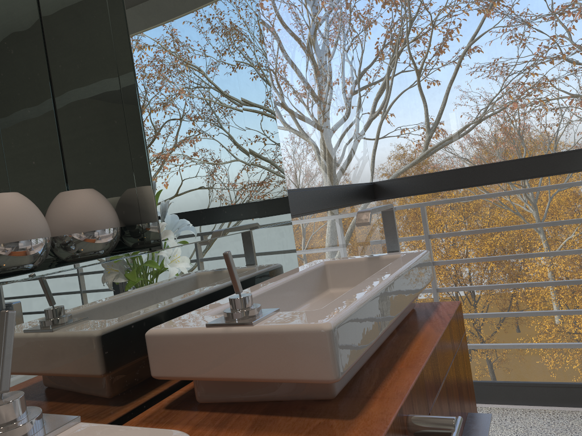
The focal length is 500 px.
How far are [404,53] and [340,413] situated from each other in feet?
14.7

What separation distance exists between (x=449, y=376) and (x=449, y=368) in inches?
0.9

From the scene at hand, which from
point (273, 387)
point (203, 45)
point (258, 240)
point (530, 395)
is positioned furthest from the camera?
point (530, 395)

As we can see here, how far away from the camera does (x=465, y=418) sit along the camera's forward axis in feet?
3.93

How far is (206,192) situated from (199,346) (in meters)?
0.43

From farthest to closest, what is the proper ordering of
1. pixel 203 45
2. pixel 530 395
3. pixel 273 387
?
pixel 530 395 > pixel 203 45 > pixel 273 387

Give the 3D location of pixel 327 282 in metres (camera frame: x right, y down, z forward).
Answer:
(0.10, 0.20, 1.44)

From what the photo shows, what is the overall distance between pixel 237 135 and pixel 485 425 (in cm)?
92

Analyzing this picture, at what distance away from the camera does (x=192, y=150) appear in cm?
112

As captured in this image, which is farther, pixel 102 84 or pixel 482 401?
pixel 482 401

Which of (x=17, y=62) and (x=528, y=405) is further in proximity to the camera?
(x=528, y=405)

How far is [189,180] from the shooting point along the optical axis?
1.10 metres

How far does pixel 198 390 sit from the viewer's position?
0.89 meters

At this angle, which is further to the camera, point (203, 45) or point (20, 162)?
point (203, 45)

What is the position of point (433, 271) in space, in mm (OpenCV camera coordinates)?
(1884, 774, 6644)

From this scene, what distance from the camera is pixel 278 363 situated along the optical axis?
75cm

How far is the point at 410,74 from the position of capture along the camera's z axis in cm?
468

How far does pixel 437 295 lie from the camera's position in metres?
6.61

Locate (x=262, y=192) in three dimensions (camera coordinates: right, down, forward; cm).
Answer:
(-8, -6, 142)

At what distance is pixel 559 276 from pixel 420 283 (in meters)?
34.5

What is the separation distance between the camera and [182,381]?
1020 mm

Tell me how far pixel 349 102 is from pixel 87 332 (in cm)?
1397

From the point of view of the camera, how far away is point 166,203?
1.02 m
